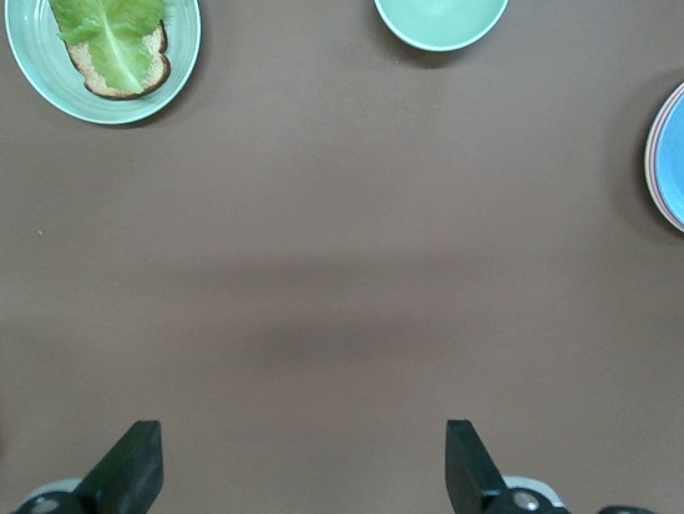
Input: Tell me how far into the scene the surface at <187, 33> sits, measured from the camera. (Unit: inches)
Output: 19.5
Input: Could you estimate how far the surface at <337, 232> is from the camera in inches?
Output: 21.6
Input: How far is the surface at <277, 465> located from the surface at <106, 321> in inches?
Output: 10.8
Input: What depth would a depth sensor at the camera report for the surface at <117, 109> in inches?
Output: 20.0
